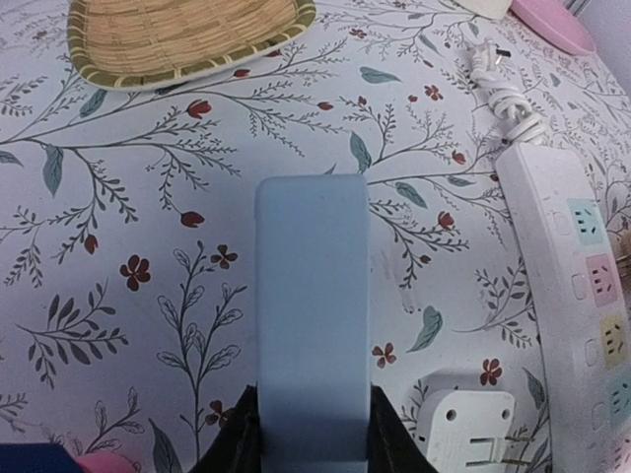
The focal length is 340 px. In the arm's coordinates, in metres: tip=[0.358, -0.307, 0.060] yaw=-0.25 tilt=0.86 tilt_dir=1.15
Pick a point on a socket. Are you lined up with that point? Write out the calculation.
Socket: at (584, 209)
Going straight down, the gripper lands at: (313, 402)
Offset right in the picture ~ 0.197 m
Offset up in the picture ~ 0.097 m
Picture right, in the arm's axes = (cos(yaw), sin(yaw)) = (cos(-0.25), sin(-0.25)) = (0.969, -0.247)
Picture up, in the arm's axes = (-sin(yaw), cos(yaw)) = (0.247, 0.969)
Move = offset right * picture right + offset up * picture up = 0.197 * (0.969, -0.247) + 0.097 * (0.247, 0.969) = (0.215, 0.045) m
Target = tip + move = (0.358, -0.307) + (0.215, 0.045) = (0.573, -0.262) m
Length of the move = sqrt(0.215**2 + 0.045**2) = 0.220 m
Lined up (within 0.02 m)? 0.220 >= 0.02, so no
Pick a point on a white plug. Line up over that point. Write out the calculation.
White plug: at (463, 426)
Going straight down, the gripper lands at: (313, 402)
Offset right in the picture ~ 0.081 m
Offset up in the picture ~ -0.024 m
Picture right, in the arm's axes = (cos(yaw), sin(yaw)) = (cos(-0.25), sin(-0.25)) = (0.969, -0.247)
Picture up, in the arm's axes = (-sin(yaw), cos(yaw)) = (0.247, 0.969)
Move = offset right * picture right + offset up * picture up = 0.081 * (0.969, -0.247) + (-0.024) * (0.247, 0.969) = (0.073, -0.043) m
Target = tip + move = (0.358, -0.307) + (0.073, -0.043) = (0.431, -0.350) m
Length of the move = sqrt(0.073**2 + (-0.043)**2) = 0.085 m
Lined up to begin with (within 0.02 m)? 0.085 >= 0.02, so no
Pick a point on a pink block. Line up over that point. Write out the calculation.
Pink block: at (102, 458)
Going straight down, the gripper lands at: (313, 402)
Offset right in the picture ~ -0.084 m
Offset up in the picture ~ -0.039 m
Picture right, in the arm's axes = (cos(yaw), sin(yaw)) = (cos(-0.25), sin(-0.25)) = (0.969, -0.247)
Picture up, in the arm's axes = (-sin(yaw), cos(yaw)) = (0.247, 0.969)
Move = offset right * picture right + offset up * picture up = -0.084 * (0.969, -0.247) + (-0.039) * (0.247, 0.969) = (-0.091, -0.017) m
Target = tip + move = (0.358, -0.307) + (-0.091, -0.017) = (0.267, -0.324) m
Length of the move = sqrt((-0.091)**2 + (-0.017)**2) = 0.093 m
Lined up to begin with (within 0.02 m)? 0.093 >= 0.02, so no
